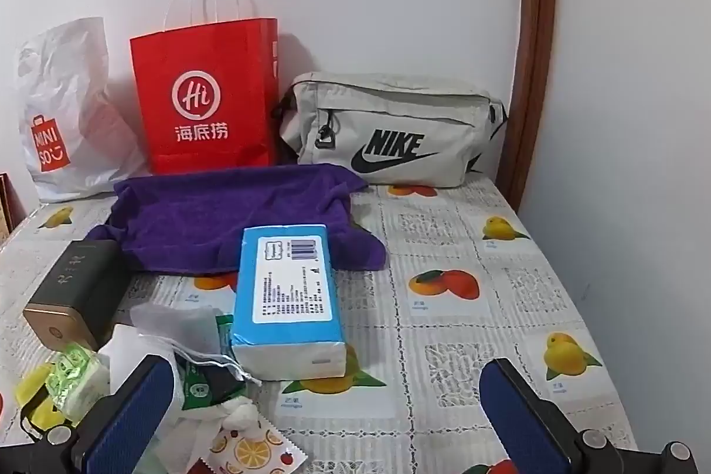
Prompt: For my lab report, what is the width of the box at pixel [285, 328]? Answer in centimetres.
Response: Looks like 8.5 cm.

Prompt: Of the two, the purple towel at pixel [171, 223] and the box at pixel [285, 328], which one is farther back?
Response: The purple towel, it's more distant.

